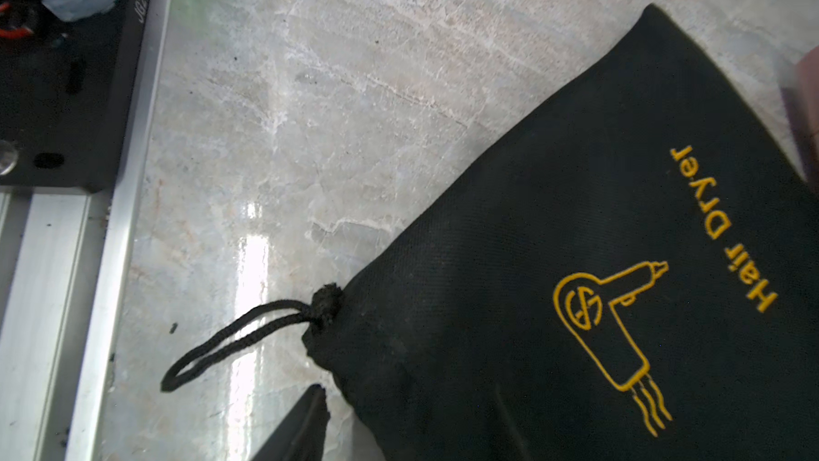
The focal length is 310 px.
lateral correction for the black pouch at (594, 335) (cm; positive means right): +7.8
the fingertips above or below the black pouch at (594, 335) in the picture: below
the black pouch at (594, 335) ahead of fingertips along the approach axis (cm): 3.6
